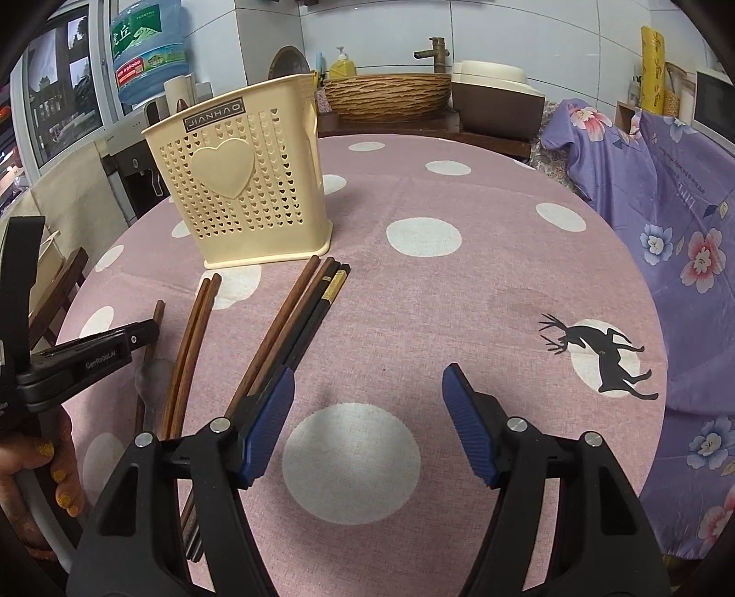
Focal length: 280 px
(1) Camera-to-pixel <245, 357> range?
Solution: About 17.5 centimetres.
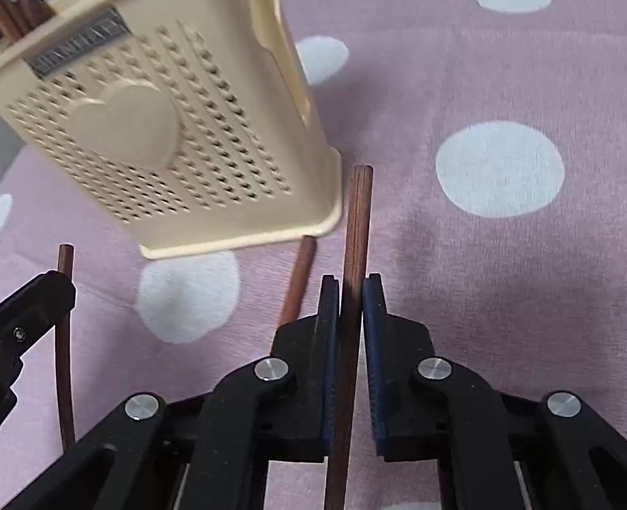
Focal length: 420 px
(2) Camera-to-pixel <90, 343> range?
Solution: About 23.5 centimetres.
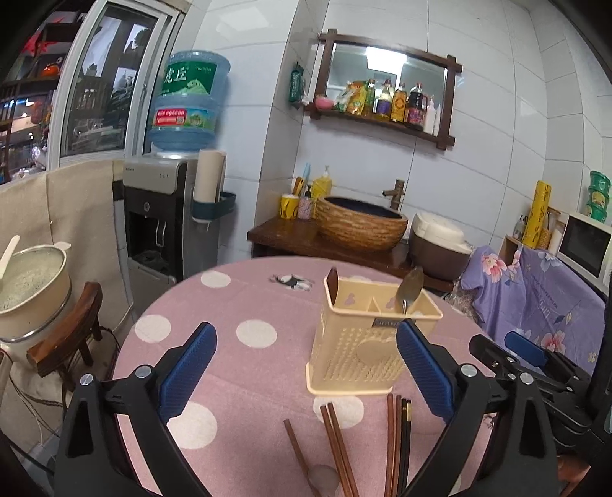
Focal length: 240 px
(3) Camera-to-pixel <367, 173> range?
Solution: About 109.8 centimetres.
